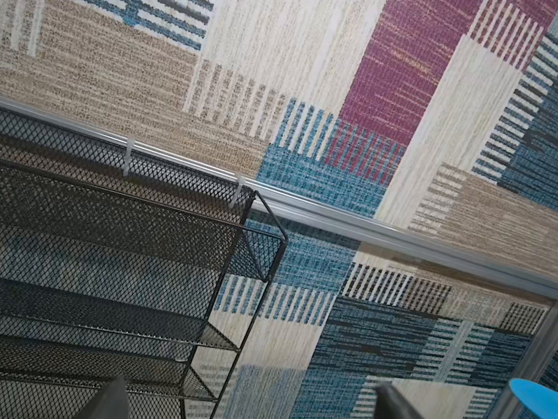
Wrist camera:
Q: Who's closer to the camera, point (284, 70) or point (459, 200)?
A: Point (284, 70)
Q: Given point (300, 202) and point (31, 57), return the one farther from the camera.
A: Point (300, 202)
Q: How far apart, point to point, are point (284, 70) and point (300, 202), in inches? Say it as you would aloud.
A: Six inches
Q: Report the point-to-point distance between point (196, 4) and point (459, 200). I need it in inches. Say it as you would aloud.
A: Twenty inches
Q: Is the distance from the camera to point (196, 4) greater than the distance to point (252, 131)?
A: No
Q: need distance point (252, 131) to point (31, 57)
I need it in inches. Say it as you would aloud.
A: Ten inches
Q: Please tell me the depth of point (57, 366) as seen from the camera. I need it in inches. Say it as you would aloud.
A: Seventeen inches
